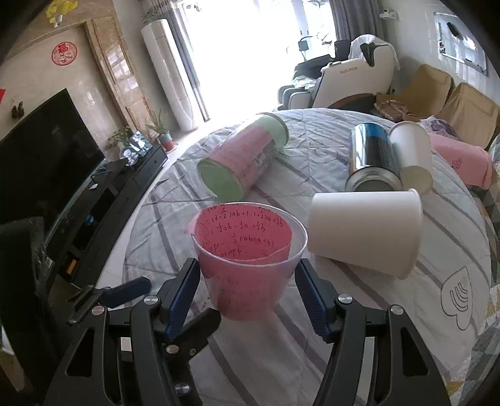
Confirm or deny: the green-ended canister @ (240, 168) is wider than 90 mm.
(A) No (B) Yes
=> (A)
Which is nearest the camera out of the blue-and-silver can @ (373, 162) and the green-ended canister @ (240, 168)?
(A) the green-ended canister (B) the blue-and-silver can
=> (B)
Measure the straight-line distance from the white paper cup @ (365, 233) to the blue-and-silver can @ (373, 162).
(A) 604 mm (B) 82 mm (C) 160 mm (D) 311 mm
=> (B)
